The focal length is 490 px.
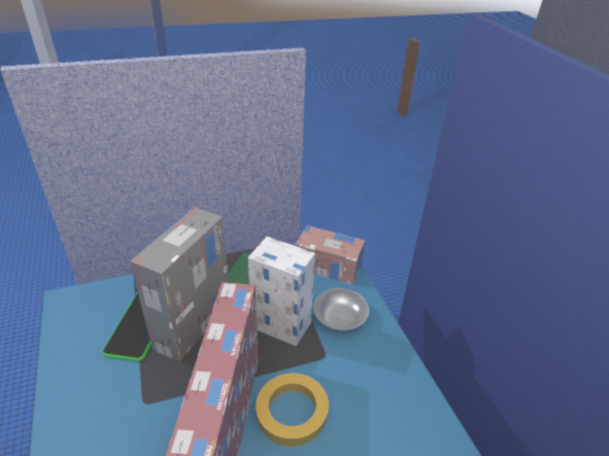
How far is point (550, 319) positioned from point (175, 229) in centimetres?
68.1

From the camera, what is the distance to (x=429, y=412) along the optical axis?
798 mm

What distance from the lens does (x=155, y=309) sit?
800 millimetres

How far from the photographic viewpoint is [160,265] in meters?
0.746

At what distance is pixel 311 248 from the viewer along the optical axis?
1.009 m

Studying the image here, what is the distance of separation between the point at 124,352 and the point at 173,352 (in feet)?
0.296

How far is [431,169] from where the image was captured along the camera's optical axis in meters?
2.864

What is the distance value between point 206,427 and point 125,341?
37.6 cm

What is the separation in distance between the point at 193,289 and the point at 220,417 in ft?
0.943

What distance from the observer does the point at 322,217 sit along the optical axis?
2.453 metres

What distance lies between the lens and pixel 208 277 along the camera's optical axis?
867 mm

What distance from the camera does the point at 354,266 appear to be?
0.994 meters

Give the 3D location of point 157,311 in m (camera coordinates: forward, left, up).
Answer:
(0.800, 0.238, -0.135)

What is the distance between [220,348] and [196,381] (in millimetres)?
56

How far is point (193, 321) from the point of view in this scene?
865 mm

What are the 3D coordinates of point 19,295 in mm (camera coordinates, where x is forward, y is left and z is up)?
(1985, 1127, -269)

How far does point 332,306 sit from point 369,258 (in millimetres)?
1270

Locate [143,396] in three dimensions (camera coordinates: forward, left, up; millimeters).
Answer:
(811, 262, -277)
